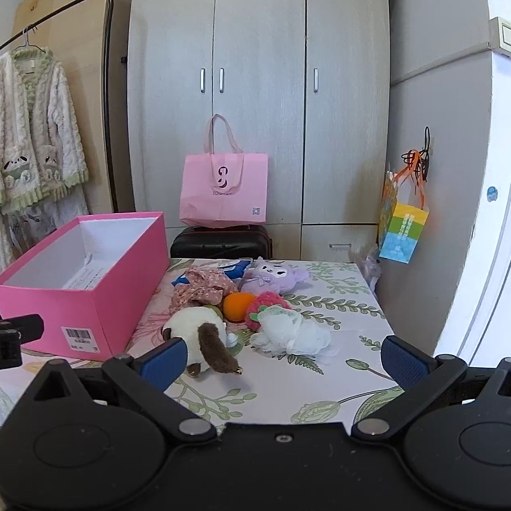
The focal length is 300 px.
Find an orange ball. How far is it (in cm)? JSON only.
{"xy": [238, 304], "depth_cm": 41.0}
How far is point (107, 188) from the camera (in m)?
1.19
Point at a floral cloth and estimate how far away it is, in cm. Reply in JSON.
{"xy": [202, 288], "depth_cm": 38.6}
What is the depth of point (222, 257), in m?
1.03
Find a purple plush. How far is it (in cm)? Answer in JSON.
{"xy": [274, 276], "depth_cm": 47.4}
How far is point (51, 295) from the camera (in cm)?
27.2
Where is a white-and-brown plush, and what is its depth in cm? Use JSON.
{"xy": [202, 333], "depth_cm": 27.5}
